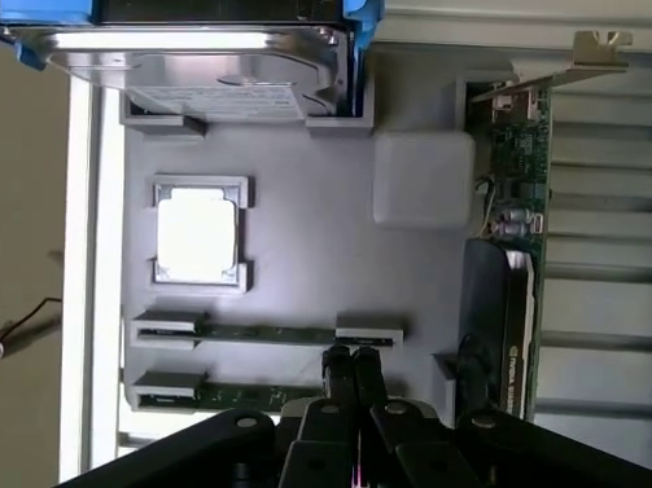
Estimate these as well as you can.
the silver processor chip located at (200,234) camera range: 27.5 centimetres
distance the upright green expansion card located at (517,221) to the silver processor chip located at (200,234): 16.0 centimetres
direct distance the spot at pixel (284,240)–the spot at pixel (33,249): 111.2 centimetres
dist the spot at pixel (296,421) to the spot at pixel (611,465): 6.2 centimetres
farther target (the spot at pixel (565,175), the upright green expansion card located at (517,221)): the spot at pixel (565,175)
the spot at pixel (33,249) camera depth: 117.6 centimetres
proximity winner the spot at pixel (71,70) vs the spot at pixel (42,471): the spot at pixel (71,70)
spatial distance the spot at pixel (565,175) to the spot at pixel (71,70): 25.2 centimetres
